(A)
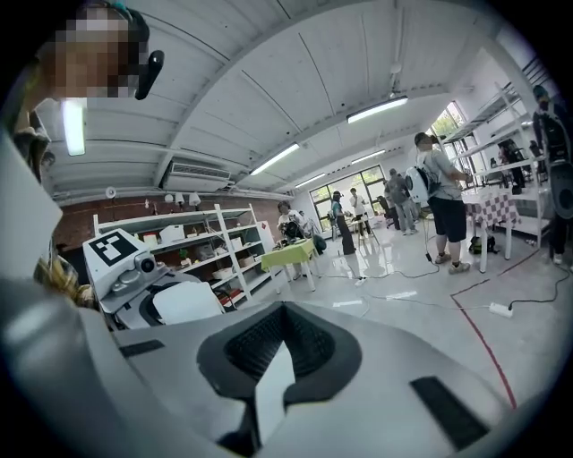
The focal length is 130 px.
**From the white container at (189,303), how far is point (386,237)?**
It comes to 4.07 m.

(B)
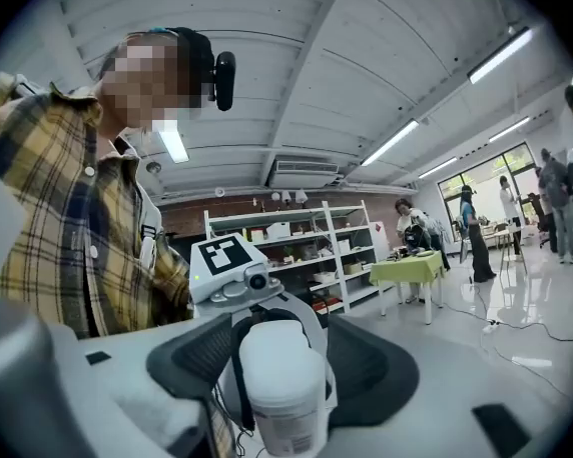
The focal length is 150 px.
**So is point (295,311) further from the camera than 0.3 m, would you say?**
No

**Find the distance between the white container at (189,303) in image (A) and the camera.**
Looks like 0.12 m.

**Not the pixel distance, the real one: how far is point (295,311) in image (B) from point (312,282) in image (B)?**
My estimate is 2.44 m.

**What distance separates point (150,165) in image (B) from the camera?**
Approximately 1.47 m.

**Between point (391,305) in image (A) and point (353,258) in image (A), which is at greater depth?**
Point (353,258) in image (A) is deeper.

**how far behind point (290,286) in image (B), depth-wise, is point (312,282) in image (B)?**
Depth difference is 0.34 m.

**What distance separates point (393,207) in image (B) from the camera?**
Estimated at 4.10 m.

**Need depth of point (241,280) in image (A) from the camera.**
I'd estimate 2.42 m.

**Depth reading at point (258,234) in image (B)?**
2.21 m, roughly.

